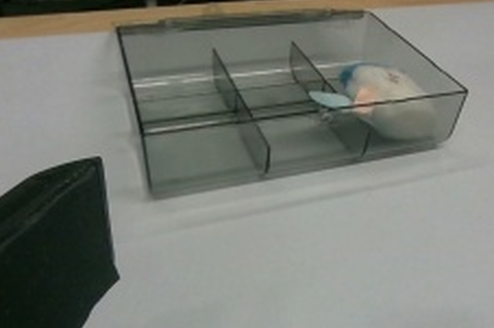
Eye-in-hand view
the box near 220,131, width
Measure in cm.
18.9
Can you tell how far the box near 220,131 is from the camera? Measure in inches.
8.9
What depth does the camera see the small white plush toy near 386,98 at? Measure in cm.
26.8
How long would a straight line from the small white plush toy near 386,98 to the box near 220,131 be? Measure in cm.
9.8
